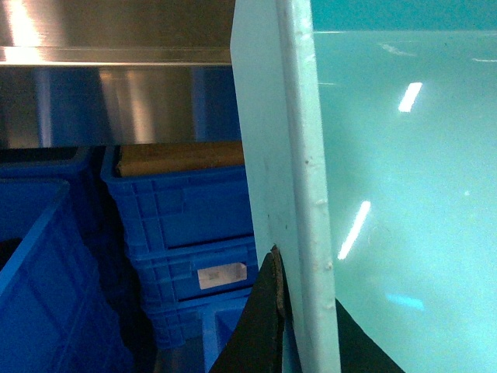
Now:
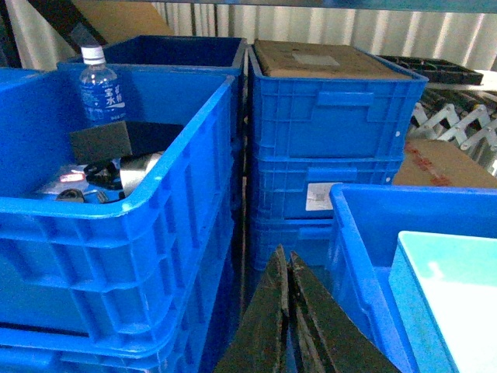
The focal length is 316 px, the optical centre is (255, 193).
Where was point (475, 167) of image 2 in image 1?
hidden
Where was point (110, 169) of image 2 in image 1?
out of view
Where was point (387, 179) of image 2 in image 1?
hidden
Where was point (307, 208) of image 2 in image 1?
[202, 287]
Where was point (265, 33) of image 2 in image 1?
hidden
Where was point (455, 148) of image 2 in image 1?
hidden
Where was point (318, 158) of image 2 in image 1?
[202, 243]
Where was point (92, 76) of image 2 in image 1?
out of view
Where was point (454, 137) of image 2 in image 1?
hidden
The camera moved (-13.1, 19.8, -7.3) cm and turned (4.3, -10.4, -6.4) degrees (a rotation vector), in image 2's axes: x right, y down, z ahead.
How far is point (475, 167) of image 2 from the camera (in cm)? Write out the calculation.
Match in image 1: hidden, so can't triangulate
Depth by eye: about 92.1 cm
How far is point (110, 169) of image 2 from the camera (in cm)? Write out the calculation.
Match in image 1: out of view, so can't triangulate
Depth by eye: about 53.5 cm
